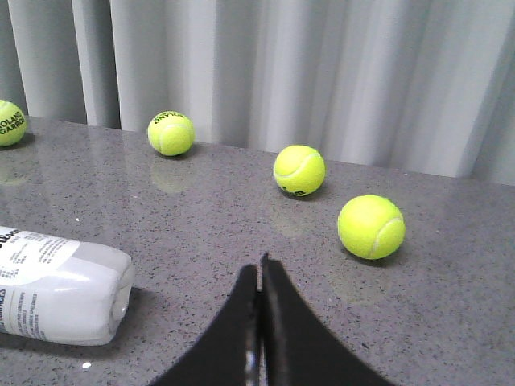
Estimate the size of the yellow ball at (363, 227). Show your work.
Physical size ≈ 6.5 cm
Endpoints: (338, 227), (405, 227)
Apparent size = 405 − 338 = 67 px
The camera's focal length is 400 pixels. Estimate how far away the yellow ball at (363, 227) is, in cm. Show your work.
Distance = focal length × physical size / apparent size = 400 × 6.5 / 67 = 38.8 cm
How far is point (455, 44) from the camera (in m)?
0.56
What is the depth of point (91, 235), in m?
0.42
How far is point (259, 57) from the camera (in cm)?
61.6
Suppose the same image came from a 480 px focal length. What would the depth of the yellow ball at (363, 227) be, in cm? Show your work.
Distance = focal length × physical size / apparent size = 480 × 6.5 / 67 = 46.6 cm
